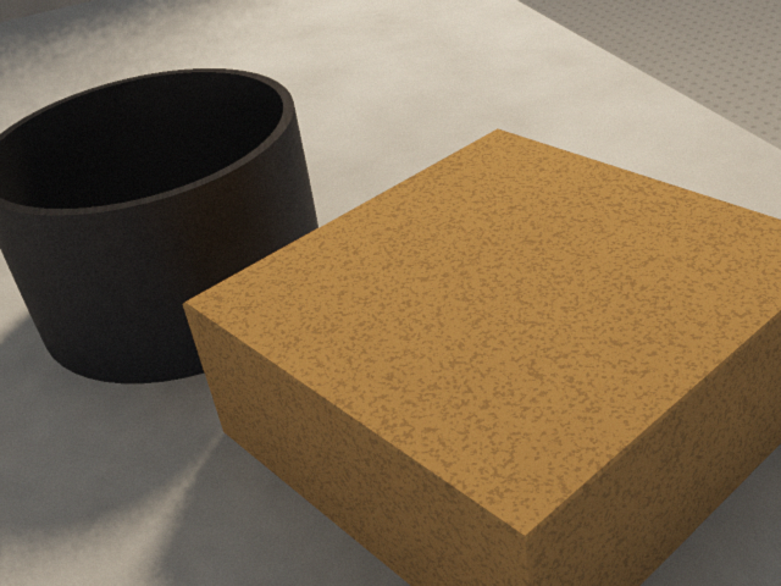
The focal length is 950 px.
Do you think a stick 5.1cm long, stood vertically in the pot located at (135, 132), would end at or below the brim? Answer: Yes.
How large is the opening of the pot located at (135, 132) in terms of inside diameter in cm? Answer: 12.1cm.
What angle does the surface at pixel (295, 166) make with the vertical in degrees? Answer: 0 degrees.
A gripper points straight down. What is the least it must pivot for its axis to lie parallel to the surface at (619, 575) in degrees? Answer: 0 degrees.
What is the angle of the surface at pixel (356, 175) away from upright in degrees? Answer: 90 degrees.
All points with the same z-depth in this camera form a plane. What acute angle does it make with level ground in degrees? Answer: 56 degrees.
